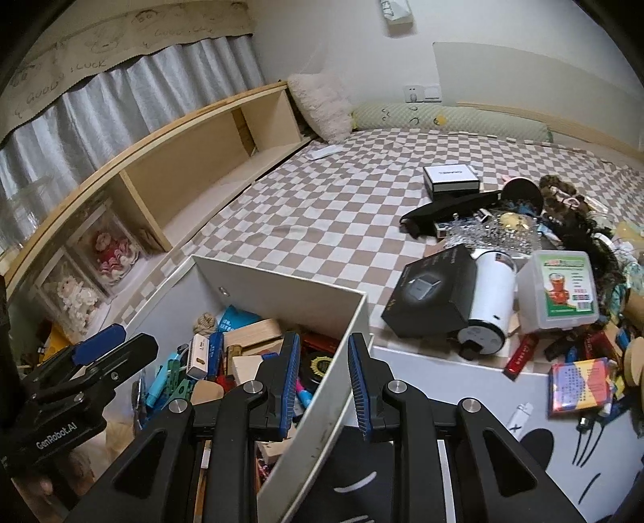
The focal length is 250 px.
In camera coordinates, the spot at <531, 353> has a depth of 21.3 cm.
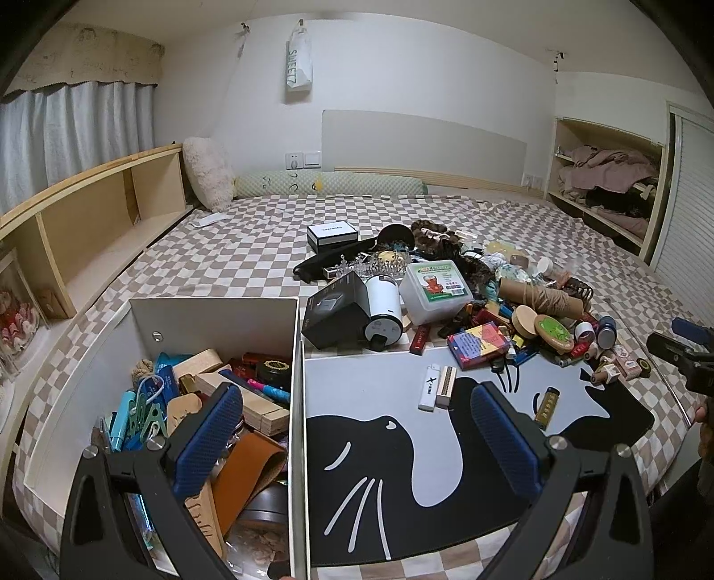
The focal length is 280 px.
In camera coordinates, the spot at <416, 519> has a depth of 20.9 cm.
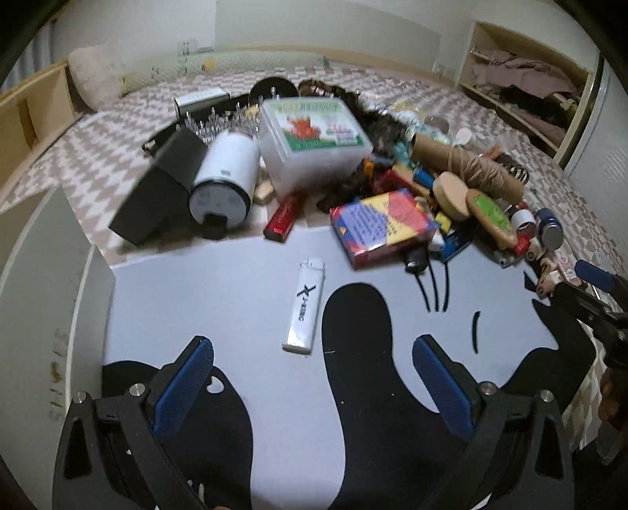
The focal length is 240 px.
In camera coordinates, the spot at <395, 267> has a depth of 21.6 cm.
